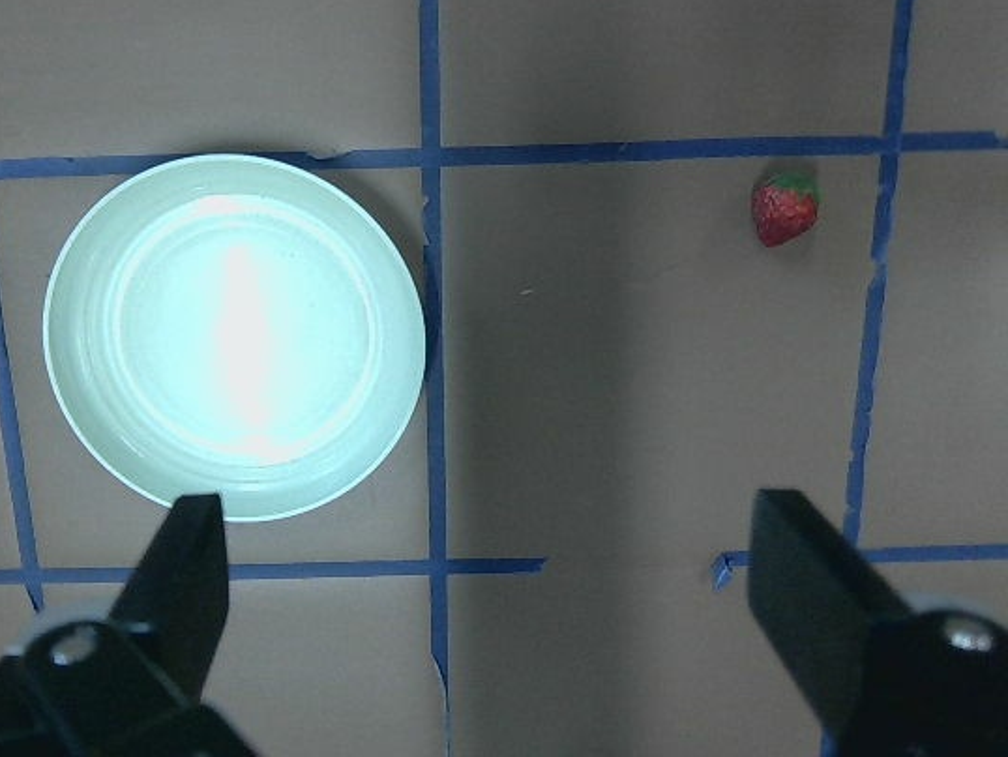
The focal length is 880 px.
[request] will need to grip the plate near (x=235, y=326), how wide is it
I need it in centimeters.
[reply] ~19.7 cm
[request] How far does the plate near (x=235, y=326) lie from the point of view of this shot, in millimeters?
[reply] ~468 mm
